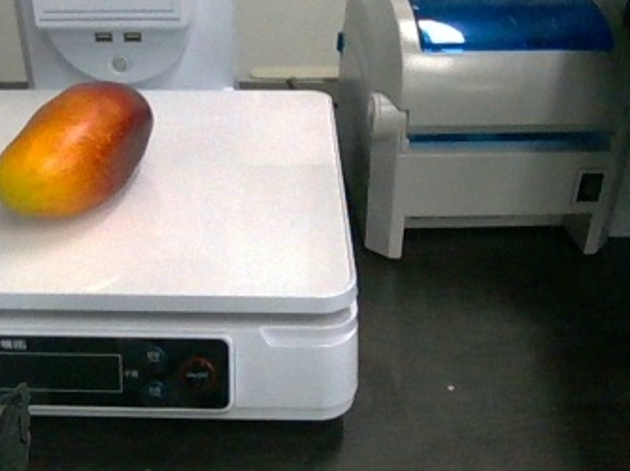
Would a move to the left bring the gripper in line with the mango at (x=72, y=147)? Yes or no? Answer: Yes
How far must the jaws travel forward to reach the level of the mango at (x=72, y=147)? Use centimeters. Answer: 28.3
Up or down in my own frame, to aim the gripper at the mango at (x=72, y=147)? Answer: down
